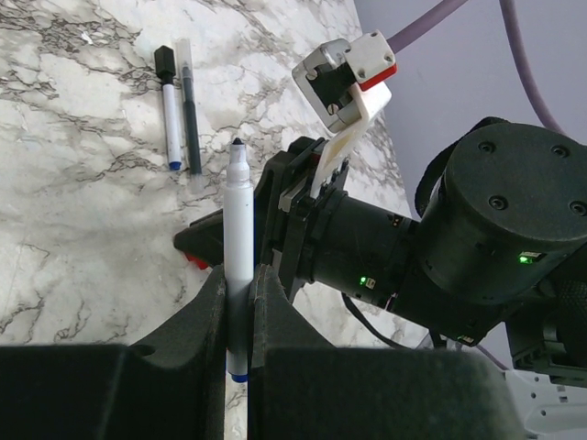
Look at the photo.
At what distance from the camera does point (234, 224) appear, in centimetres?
About 11.4 centimetres
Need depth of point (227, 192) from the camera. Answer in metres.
About 0.112 metres
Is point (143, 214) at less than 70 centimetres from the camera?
Yes
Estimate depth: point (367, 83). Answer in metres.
About 0.189 metres
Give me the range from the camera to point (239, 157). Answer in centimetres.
About 11.2 centimetres
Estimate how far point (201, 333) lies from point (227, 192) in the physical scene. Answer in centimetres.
About 4.3 centimetres
